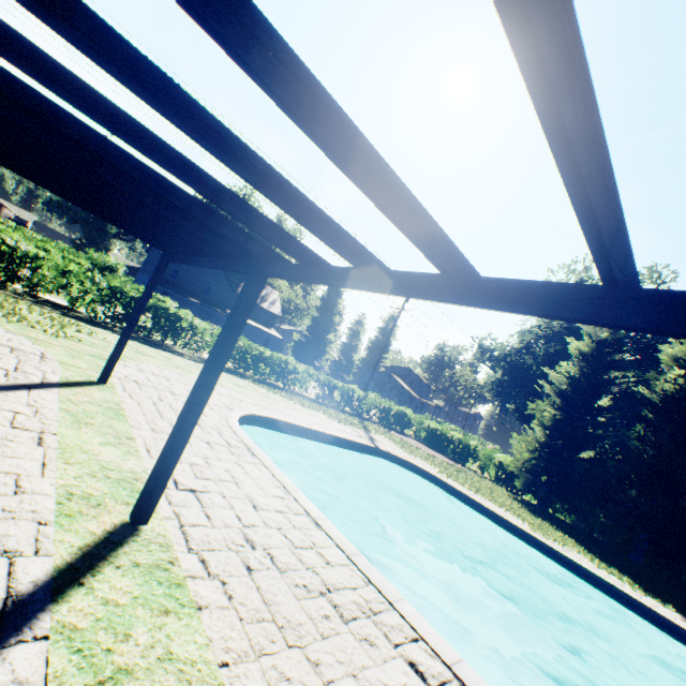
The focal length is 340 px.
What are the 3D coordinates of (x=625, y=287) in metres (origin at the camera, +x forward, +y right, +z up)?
(1.35, 1.11, 0.22)

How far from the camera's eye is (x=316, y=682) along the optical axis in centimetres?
268

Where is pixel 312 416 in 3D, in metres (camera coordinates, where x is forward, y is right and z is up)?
(15.38, -1.37, -3.29)

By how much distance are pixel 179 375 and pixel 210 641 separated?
9739mm

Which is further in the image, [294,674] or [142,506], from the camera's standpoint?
[142,506]

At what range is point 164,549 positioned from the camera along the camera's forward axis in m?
3.34

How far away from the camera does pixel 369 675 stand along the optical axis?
2963 millimetres

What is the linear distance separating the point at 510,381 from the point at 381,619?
117ft

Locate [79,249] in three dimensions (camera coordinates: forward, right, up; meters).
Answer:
(77.88, -59.74, 21.29)

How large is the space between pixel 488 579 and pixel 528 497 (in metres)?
11.8

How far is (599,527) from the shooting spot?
18703 mm

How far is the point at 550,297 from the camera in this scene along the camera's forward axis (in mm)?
1531

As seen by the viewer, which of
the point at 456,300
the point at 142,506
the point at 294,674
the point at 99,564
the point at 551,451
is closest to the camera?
the point at 456,300

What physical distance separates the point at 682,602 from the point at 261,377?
19.6 meters

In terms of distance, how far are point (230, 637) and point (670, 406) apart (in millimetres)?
20647

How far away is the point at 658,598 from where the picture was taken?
35.1 feet

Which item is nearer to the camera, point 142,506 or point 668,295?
point 668,295

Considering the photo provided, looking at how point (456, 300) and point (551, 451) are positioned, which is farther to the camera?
point (551, 451)

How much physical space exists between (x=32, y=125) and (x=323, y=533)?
5.74 m

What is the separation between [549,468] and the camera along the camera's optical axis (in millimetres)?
18453

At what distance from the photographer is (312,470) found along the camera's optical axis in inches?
509

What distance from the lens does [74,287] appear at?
14.2m

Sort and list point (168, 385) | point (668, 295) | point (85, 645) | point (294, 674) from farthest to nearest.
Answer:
point (168, 385), point (294, 674), point (85, 645), point (668, 295)
